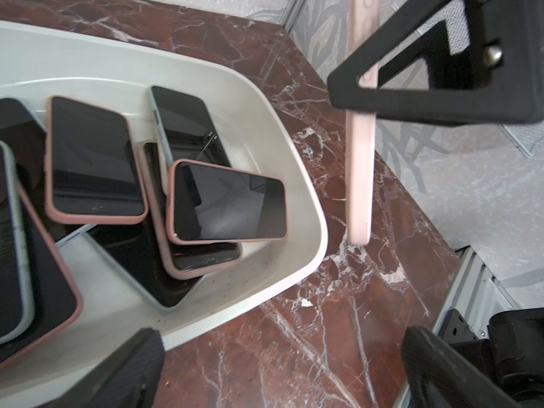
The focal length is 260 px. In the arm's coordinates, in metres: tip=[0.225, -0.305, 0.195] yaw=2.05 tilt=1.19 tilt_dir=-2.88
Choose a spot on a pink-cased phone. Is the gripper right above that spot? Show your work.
Pink-cased phone: at (58, 216)
Going straight down, the gripper lands at: (179, 381)
Error right in the picture ≈ -0.122 m
Error up in the picture ≈ 0.090 m
Picture right, in the arm's axes = (cos(yaw), sin(yaw)) = (cos(2.05), sin(2.05)) = (-0.461, 0.887)
Picture up, in the arm's axes = (-sin(yaw), cos(yaw)) = (-0.887, -0.461)
Move = error right · picture right + error up · picture up = -0.122 · (-0.461, 0.887) + 0.090 · (-0.887, -0.461) = (-0.024, -0.150) m
Target = tip + move = (0.225, -0.305) + (-0.024, -0.150) = (0.201, -0.455) m
Distance to move = √((-0.024)² + (-0.150)²) = 0.152 m
Lined up (within 0.02 m)? 0.152 ≥ 0.02, so no
